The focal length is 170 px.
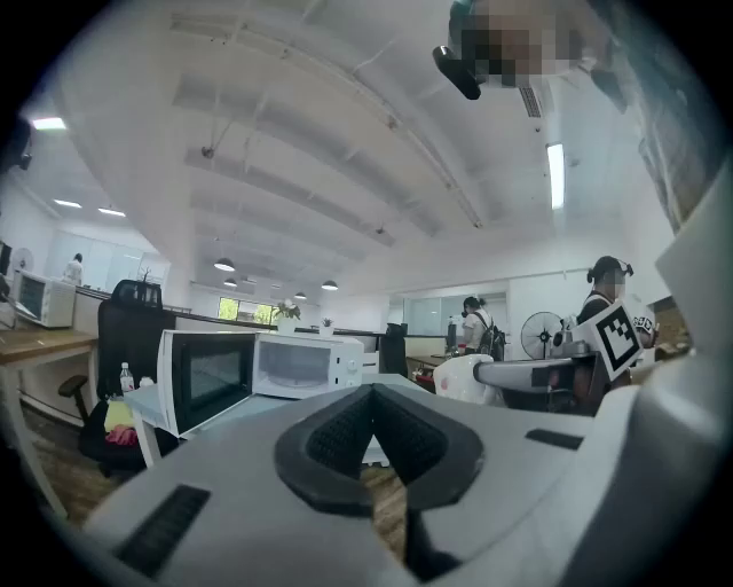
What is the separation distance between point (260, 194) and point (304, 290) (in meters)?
3.775

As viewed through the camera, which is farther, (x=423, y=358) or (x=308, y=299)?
(x=308, y=299)

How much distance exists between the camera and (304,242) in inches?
186.22

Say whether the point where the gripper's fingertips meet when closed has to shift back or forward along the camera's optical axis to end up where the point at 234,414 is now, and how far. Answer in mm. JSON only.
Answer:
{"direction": "forward", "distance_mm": 240}

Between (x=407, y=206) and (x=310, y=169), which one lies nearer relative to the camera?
(x=310, y=169)

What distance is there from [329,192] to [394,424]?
3.921m

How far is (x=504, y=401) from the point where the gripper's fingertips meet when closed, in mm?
169

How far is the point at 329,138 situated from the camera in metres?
2.007

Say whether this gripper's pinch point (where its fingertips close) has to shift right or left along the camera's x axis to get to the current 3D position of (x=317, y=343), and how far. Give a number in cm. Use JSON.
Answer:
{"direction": "left", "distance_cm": 19.9}

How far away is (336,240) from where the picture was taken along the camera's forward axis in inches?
189.24

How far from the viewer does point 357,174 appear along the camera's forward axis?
264.7 cm

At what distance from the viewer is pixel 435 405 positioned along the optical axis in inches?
2.83

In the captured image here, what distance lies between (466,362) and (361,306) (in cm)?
521.4

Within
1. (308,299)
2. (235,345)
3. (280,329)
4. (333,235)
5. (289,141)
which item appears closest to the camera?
(235,345)

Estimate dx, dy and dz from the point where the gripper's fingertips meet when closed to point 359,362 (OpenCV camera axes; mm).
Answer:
(-42, 202, 510)

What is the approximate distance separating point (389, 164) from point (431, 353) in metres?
3.218

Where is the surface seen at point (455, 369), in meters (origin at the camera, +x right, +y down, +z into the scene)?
(0.116, 0.100, 0.206)

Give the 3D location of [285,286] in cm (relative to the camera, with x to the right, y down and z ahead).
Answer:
(-311.0, -32.2, 615.1)

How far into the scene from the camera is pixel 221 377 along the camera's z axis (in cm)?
39.7

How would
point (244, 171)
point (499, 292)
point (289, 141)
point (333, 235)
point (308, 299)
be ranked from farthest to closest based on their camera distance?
point (308, 299) > point (333, 235) > point (499, 292) > point (244, 171) > point (289, 141)

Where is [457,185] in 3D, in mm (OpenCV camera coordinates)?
(1466, -1800, 2376)

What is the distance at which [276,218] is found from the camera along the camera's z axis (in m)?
3.851

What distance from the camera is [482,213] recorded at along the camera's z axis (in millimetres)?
2967

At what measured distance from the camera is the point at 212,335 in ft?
1.169

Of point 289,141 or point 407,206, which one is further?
point 407,206

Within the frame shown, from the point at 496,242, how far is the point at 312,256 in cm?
508.9

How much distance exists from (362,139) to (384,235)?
2628 mm
